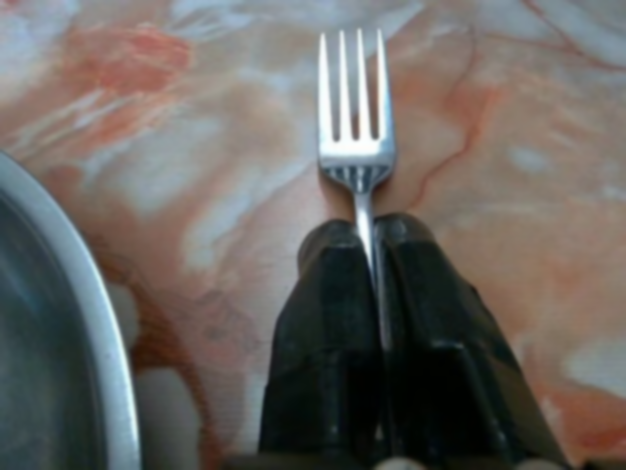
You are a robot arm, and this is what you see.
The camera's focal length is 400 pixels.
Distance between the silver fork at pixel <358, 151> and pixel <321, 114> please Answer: 2.1 cm
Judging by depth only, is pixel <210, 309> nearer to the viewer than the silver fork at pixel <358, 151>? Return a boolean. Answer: True
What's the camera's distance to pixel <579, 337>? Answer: 9.9 cm
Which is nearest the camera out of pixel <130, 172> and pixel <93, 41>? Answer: Pixel <130, 172>
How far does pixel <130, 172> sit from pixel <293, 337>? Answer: 8.3 cm
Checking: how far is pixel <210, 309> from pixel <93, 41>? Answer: 12.9 cm
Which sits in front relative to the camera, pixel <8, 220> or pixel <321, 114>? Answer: Pixel <8, 220>
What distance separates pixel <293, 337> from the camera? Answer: 7.1 cm
